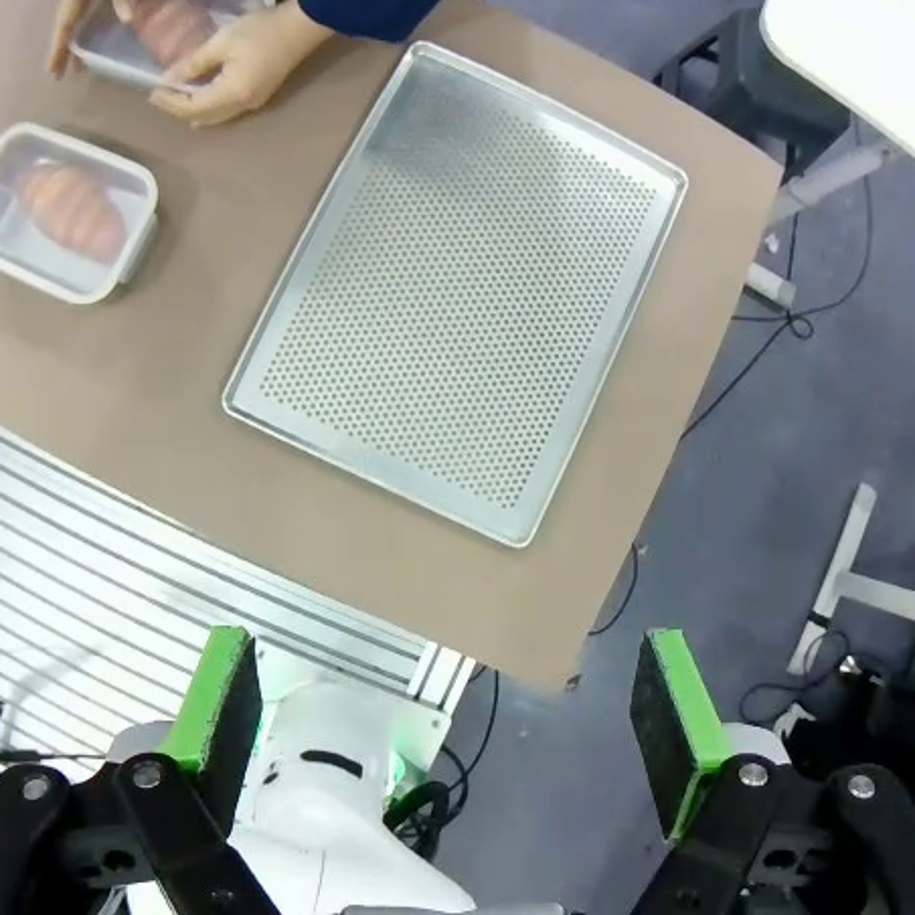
<question>Does the tray stretch wider than 70 centimeters?</question>
<answer>no</answer>
<question>What's the range from the camera to the closed container (centimeters)?</question>
<answer>~58.6 centimeters</answer>
<question>I'm wondering how far the closed container near (61, 211) is from the tray near (466, 288). (in centimeters)</question>
<answer>~38.6 centimeters</answer>
<question>What is the distance between the camera and the tray (centimeters)?</question>
<answer>~66.3 centimeters</answer>
